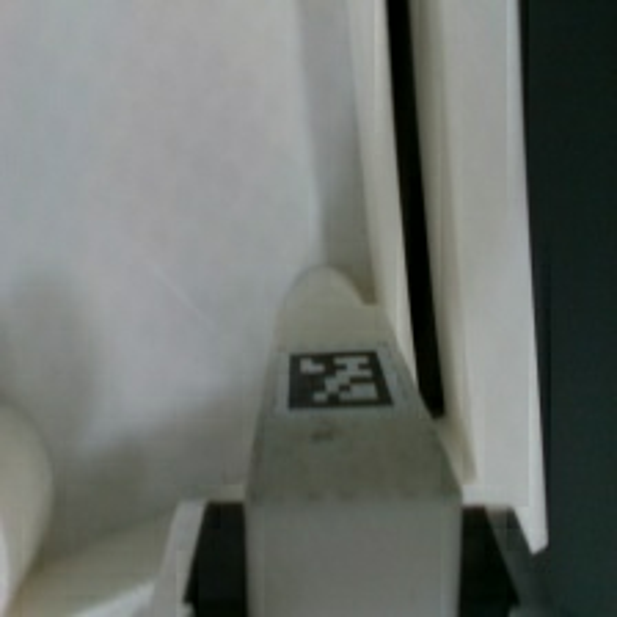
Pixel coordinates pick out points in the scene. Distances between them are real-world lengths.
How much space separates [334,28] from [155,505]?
0.109 meters

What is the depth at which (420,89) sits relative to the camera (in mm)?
136

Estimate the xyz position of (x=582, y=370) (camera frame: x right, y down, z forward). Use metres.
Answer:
(0.096, 0.013, 0.156)

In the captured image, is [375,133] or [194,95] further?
[194,95]

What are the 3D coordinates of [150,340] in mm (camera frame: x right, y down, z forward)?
(-55, 7, 146)

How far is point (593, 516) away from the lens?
0.534 feet

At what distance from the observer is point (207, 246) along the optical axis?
14.3 cm

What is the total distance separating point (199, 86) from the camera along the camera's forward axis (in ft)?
0.449

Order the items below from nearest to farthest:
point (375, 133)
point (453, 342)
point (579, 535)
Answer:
point (375, 133), point (453, 342), point (579, 535)

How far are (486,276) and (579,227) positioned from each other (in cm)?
5.2

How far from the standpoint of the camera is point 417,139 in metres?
0.143

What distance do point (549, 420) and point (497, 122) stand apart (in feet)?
0.246

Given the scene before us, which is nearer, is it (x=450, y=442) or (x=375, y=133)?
(x=375, y=133)

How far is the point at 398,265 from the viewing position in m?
0.120

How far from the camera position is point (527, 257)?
0.398 feet

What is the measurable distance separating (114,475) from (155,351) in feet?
0.097

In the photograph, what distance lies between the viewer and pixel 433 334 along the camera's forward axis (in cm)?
15.3

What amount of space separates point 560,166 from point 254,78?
0.336 ft

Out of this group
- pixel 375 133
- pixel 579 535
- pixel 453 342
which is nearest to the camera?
pixel 375 133

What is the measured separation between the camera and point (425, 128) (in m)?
0.136

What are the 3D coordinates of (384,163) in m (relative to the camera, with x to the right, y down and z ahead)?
(0.019, -0.021, 0.116)

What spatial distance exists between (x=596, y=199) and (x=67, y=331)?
0.588ft

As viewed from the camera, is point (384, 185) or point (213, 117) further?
point (213, 117)
